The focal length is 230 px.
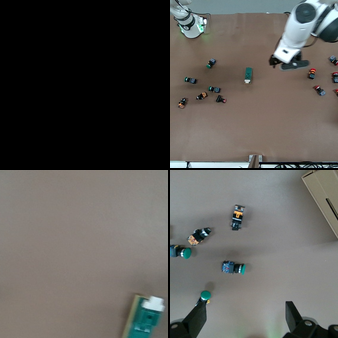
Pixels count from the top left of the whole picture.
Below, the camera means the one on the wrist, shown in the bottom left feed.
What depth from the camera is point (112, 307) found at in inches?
19.58

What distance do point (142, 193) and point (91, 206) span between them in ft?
0.356

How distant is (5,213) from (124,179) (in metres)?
0.248

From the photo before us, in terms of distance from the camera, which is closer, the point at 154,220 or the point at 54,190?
the point at 54,190

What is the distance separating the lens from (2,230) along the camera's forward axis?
1.494 ft

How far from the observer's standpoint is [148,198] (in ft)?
1.592

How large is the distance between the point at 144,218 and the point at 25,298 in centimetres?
29.9

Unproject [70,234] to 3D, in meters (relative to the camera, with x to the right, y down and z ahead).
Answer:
(-0.029, -0.040, 0.473)

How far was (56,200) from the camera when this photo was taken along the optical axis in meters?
0.464

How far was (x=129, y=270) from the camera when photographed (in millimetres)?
494

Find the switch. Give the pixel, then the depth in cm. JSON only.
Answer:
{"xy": [143, 322], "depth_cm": 46.1}

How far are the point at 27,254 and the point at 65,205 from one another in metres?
0.126

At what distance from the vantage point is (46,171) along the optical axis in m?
0.456

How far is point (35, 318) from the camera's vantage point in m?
0.480

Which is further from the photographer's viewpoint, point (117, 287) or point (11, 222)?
point (117, 287)

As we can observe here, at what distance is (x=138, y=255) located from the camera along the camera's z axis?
494mm

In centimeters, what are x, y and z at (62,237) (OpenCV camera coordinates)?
(-4.5, -3.3, 47.1)
